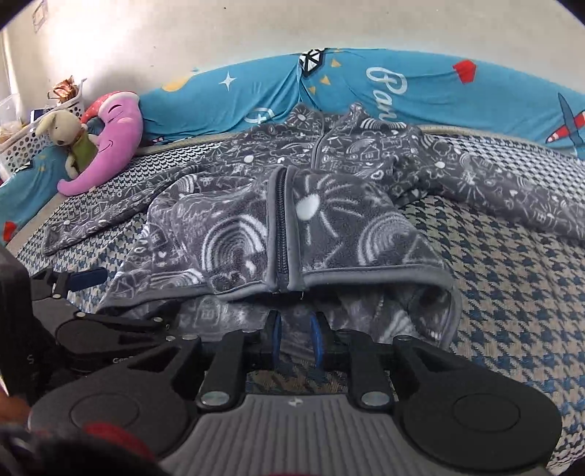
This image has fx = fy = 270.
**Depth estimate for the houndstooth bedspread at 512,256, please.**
roughly 0.22m

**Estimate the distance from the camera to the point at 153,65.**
roughly 0.61m

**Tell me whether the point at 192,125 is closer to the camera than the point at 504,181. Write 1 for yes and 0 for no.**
0

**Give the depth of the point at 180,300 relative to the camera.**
roughly 0.22m

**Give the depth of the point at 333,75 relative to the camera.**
roughly 0.47m

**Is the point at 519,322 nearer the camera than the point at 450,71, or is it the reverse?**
the point at 519,322

